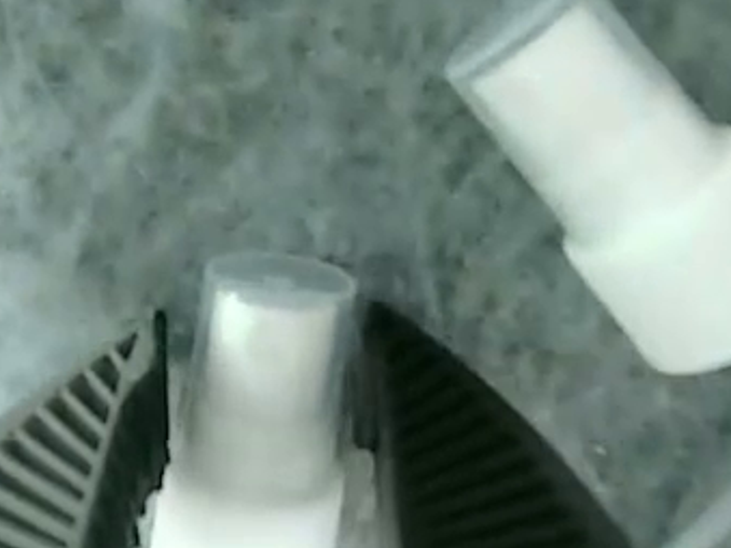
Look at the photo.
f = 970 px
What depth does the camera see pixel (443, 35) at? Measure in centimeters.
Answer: 12.2
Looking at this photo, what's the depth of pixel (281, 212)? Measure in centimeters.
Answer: 12.9
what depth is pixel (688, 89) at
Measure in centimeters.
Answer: 12.6
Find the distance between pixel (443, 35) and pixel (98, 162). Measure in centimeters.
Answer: 4.8
